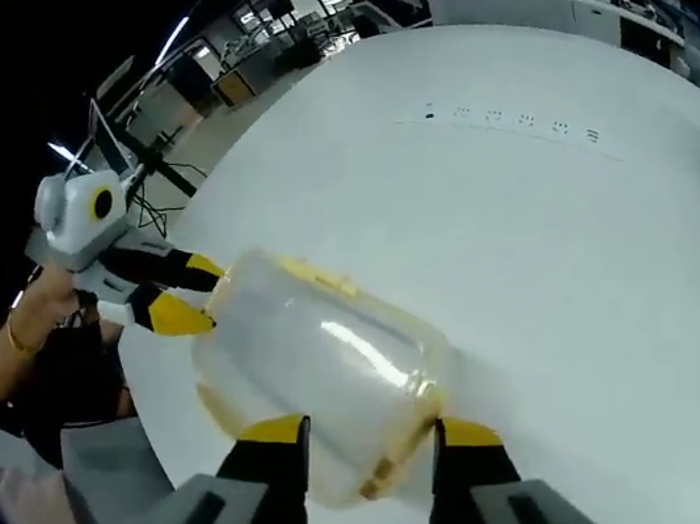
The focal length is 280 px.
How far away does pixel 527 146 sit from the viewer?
0.760 feet

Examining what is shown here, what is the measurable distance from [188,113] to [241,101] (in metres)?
1.31

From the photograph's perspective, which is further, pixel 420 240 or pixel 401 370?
pixel 420 240

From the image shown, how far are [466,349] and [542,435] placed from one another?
8.4cm

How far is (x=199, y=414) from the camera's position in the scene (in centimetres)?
24.7

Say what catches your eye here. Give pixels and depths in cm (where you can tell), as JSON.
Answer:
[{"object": "white power strip", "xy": [511, 121], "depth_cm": 25.9}, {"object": "grey chair", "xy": [104, 474]}, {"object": "container", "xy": [320, 355]}]

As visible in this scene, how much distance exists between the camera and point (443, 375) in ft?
0.56

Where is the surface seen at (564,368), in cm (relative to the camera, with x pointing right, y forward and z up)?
(14.2, 13.2, -6.8)

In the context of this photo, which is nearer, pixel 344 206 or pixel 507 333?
pixel 507 333

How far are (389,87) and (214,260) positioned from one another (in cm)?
40.9

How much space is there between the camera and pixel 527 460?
0.11 meters

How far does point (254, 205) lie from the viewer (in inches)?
15.35

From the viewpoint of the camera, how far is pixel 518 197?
0.21 m

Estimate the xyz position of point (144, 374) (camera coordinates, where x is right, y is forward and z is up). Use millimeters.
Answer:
(-350, 341, -176)

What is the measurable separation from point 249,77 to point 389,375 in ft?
14.91

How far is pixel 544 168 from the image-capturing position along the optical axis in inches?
8.28

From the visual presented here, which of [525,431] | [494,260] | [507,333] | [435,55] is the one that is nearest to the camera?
[525,431]

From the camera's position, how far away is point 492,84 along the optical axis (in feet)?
1.03
